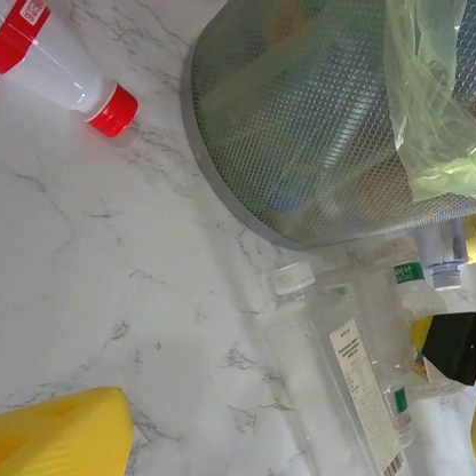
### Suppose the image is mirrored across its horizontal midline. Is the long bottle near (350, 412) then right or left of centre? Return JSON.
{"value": "right"}

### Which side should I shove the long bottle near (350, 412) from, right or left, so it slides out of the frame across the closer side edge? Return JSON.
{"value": "left"}

